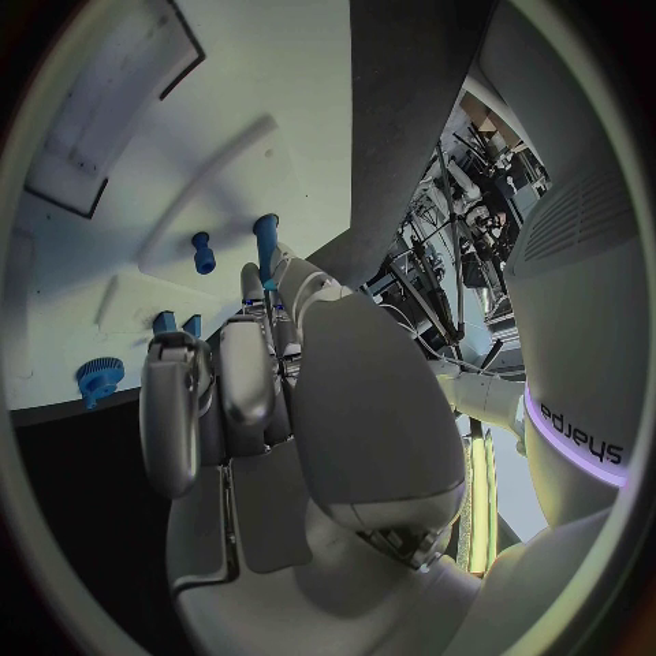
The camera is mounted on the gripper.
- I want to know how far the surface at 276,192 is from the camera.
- Approximately 11.8 centimetres.
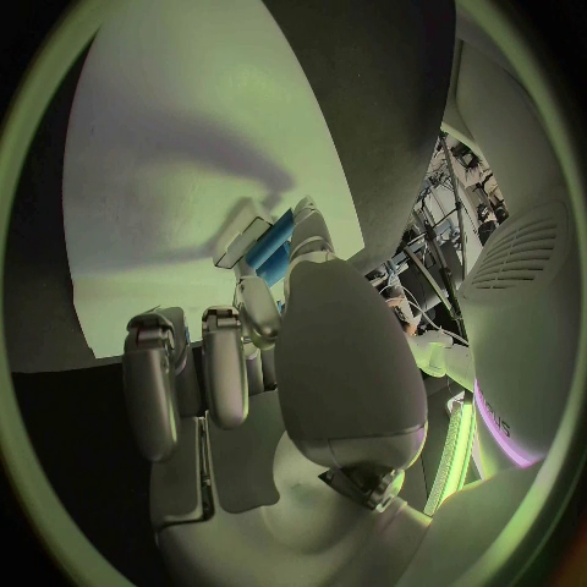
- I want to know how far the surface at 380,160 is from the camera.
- Approximately 13.0 centimetres.
